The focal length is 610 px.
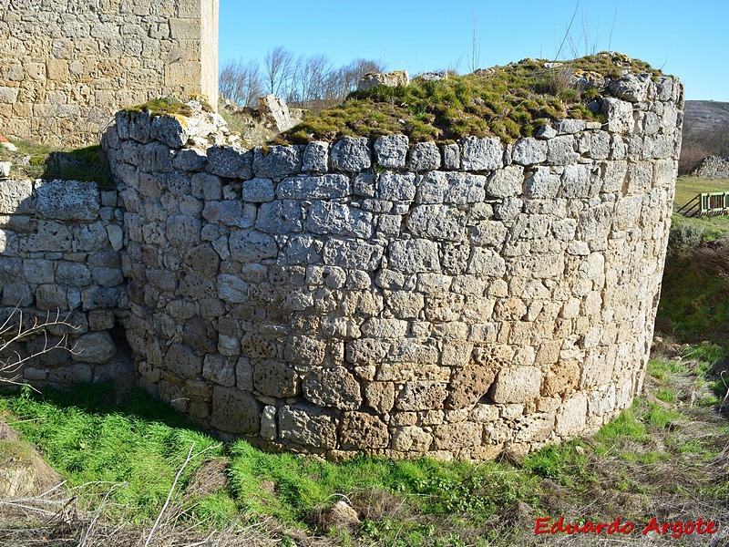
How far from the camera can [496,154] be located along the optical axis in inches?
187

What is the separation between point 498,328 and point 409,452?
126cm

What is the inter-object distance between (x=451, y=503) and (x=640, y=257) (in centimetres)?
288

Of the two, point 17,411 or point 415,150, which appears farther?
point 17,411

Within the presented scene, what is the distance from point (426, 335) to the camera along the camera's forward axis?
16.1ft

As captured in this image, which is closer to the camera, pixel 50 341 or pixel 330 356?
pixel 330 356

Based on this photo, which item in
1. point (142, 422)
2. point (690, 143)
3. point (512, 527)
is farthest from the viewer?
point (690, 143)

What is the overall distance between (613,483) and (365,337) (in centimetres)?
240

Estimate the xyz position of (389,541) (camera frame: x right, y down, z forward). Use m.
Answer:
(0.18, 1.88, 4.31)

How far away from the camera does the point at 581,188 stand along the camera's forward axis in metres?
5.09

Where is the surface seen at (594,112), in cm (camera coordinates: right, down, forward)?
(197, -138, 527)

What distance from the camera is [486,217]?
4809 millimetres

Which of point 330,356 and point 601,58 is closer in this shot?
point 330,356

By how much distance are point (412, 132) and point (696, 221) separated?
901cm

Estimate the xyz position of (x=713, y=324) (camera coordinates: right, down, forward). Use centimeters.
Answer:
(505, 73, 888)

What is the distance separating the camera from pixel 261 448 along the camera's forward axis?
527 cm

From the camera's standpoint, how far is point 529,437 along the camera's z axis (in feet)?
17.5

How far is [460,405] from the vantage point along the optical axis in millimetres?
5074

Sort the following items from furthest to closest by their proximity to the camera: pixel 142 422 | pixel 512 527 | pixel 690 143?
1. pixel 690 143
2. pixel 142 422
3. pixel 512 527

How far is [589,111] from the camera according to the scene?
205 inches

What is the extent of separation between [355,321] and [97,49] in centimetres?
635

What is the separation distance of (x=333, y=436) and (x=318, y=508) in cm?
66

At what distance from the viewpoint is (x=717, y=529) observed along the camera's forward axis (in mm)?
4594
